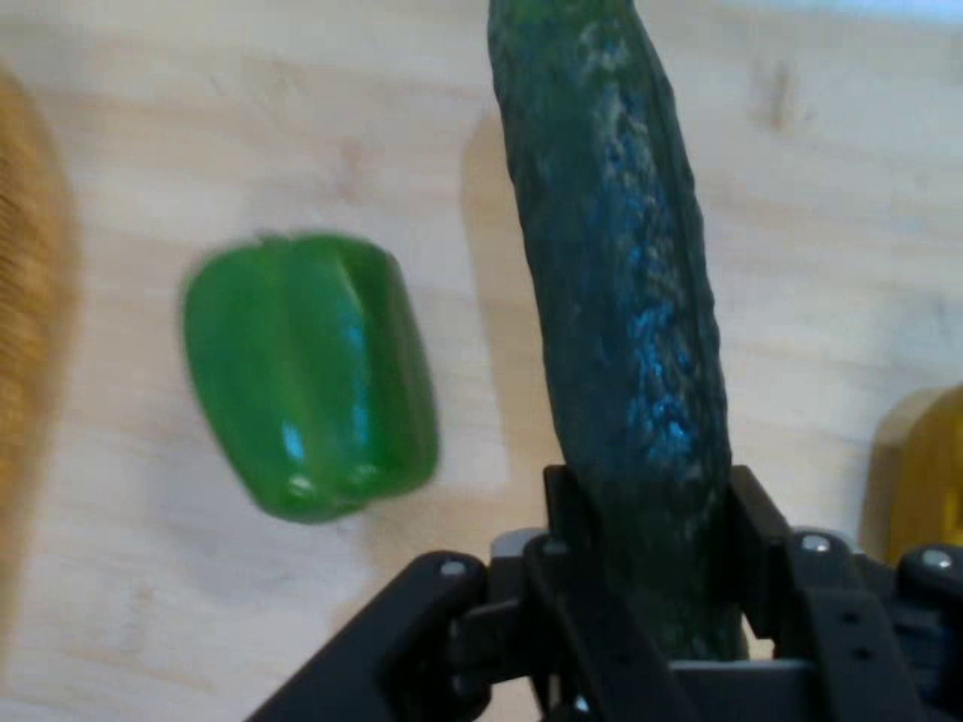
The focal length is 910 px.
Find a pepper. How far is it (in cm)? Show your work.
Location: (307, 378)
Opposite edges: (267, 236), (354, 511)
Size in the image = √((354 - 267)² + (511 - 236)²) = 288 px
Physical size ≈ 8.2 cm
Depth = focal length · physical size / size in the image = 910 · 8.2 / 288 = 25.9 cm
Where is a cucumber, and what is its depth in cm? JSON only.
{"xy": [623, 331], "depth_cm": 15.8}
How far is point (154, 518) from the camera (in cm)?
31.6
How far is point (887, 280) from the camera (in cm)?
28.4
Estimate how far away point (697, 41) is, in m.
0.30
